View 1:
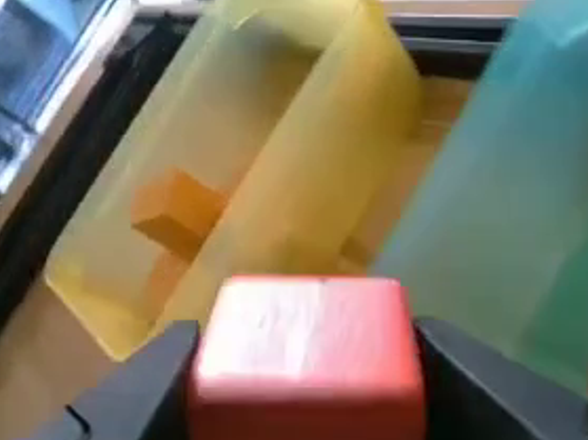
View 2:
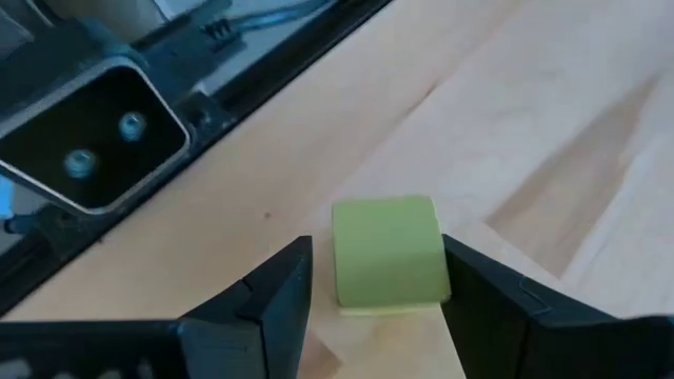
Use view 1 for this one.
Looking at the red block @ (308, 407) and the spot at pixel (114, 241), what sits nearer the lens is the red block @ (308, 407).
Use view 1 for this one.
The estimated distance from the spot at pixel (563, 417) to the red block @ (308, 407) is 2.8 cm.
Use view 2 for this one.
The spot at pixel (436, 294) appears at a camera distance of 9.0 cm.
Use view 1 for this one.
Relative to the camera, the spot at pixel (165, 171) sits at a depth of 38.8 cm.
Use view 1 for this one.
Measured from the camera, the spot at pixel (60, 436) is 6.6 cm away.
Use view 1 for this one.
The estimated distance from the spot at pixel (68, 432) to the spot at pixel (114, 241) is 31.7 cm.
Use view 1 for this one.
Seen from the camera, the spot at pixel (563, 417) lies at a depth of 7.3 cm.
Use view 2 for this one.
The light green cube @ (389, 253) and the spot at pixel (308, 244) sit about 2.3 cm from each other.
